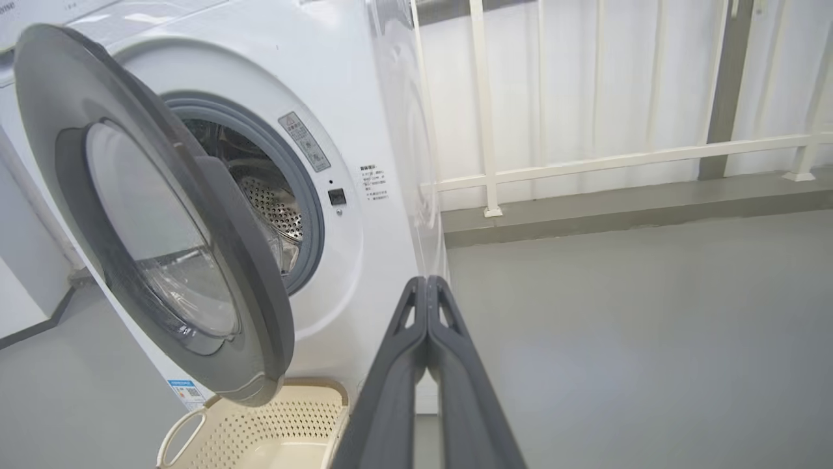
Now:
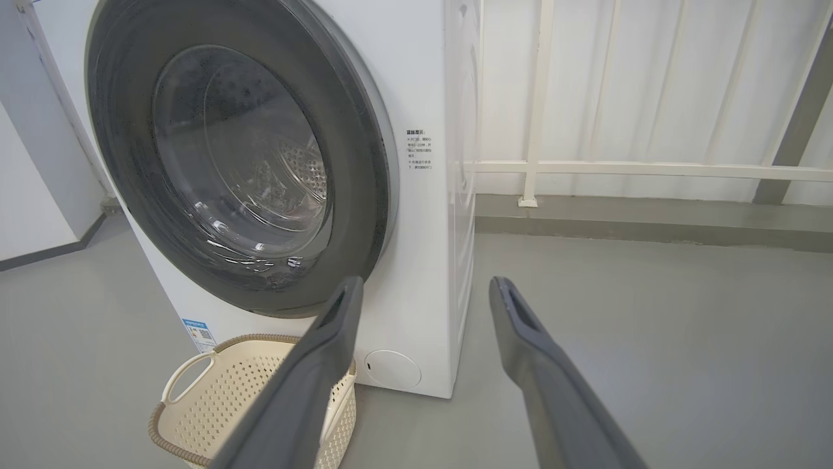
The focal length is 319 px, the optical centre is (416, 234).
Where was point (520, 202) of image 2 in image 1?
[486, 213]
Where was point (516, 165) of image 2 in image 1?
[476, 179]
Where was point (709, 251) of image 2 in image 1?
[666, 230]
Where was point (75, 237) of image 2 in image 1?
[45, 315]
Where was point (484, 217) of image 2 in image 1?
[453, 232]
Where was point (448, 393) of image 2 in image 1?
[442, 408]
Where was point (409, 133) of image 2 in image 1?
[362, 169]
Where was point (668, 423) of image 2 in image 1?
[650, 398]
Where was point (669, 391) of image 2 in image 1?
[647, 367]
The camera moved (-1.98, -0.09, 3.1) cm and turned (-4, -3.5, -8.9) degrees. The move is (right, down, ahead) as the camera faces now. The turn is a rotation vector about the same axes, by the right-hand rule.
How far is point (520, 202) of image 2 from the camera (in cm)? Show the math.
Same point in image 1: (486, 213)
Lens distortion: small
Corrected for the turn = (486, 213) rotated by (4, 3.5, 8.9) degrees = (511, 203)
Disparity in x = 511 - 520 = -9 px, too small to triangulate
Depth ~ 112.0 cm
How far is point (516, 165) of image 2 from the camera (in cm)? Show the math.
Same point in image 1: (476, 179)
Lens distortion: small
Corrected for the turn = (476, 179) rotated by (4, 3.5, 8.9) degrees = (507, 167)
Disparity in x = 507 - 516 = -9 px, too small to triangulate
Depth ~ 104.1 cm
